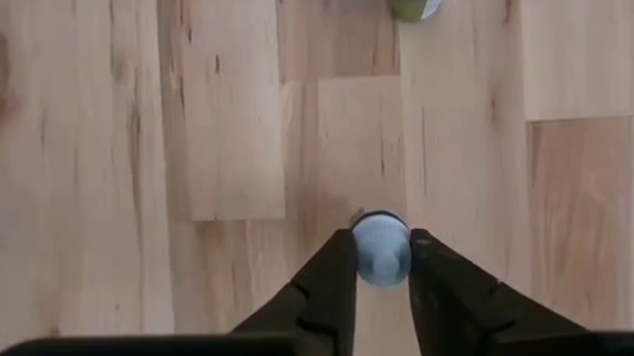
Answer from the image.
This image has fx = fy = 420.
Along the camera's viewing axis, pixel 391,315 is 15.0 centimeters out.
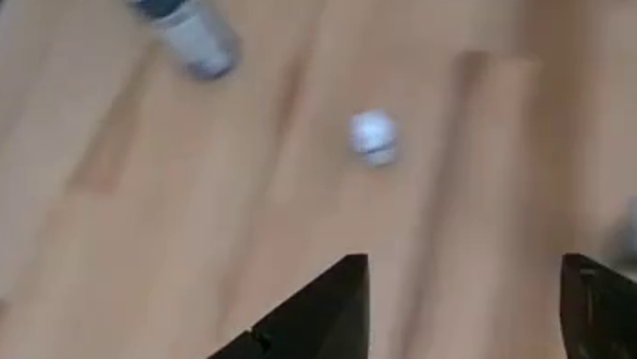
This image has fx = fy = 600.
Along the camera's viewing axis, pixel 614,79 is 32.6 centimeters out.
